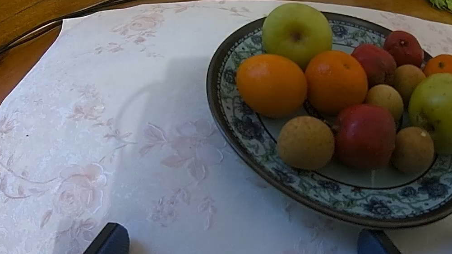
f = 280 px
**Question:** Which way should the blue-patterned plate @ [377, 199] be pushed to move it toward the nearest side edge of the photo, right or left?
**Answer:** right

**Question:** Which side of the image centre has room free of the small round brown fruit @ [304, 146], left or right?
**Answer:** left

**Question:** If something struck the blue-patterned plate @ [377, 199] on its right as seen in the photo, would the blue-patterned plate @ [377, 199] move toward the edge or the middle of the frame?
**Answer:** the middle

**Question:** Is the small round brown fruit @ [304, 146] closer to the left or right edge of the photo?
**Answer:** right

